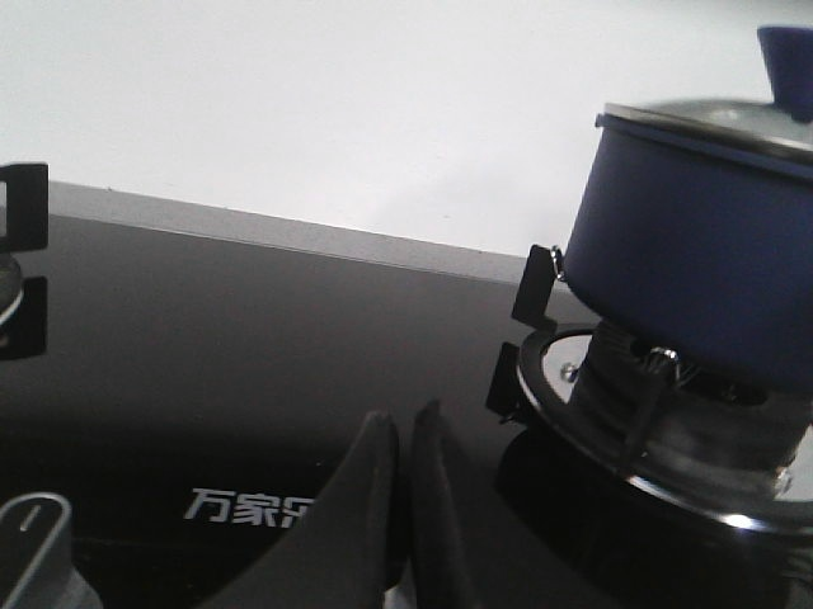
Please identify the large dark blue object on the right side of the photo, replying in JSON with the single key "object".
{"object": "pot"}

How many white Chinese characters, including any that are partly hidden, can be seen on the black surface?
Three white Chinese characters can be seen, the last of which is partly hidden.

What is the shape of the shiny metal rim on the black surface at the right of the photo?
The shiny metal rim is circular.

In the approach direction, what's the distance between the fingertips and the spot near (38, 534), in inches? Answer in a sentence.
In the pointing direction, the distance still to close between the jaws and the spot near (38, 534) is 0.6 inches.

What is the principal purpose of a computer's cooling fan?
A cooling fan moves air through the computer to carry heat away from its components.

